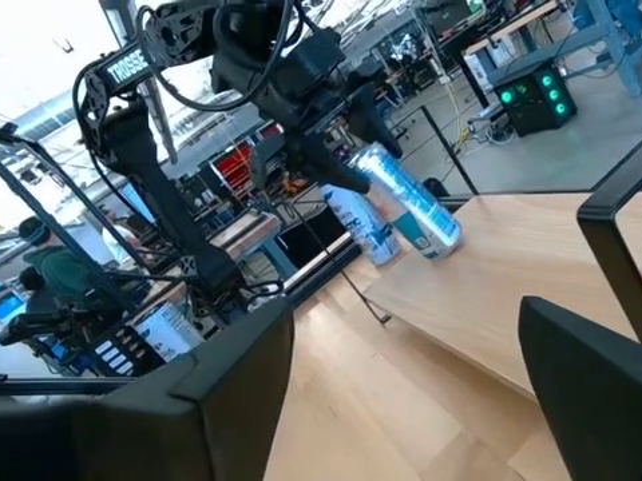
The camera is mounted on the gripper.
1. Can I get the width of the silver-and-blue canned beverage at column 397, row 195?
[A] 2.2 cm
[B] 3.4 cm
[C] 5.2 cm
[D] 7.9 cm
C
2. For this image, determine the depth of the silver-and-blue canned beverage at column 397, row 195.
[A] 9.4 cm
[B] 20.4 cm
[C] 44.3 cm
C
3. Longest side of the silver-and-blue canned beverage at column 397, row 195 — how long?
[A] 48.9 cm
[B] 21.5 cm
[C] 14.2 cm
[D] 32.4 cm
C
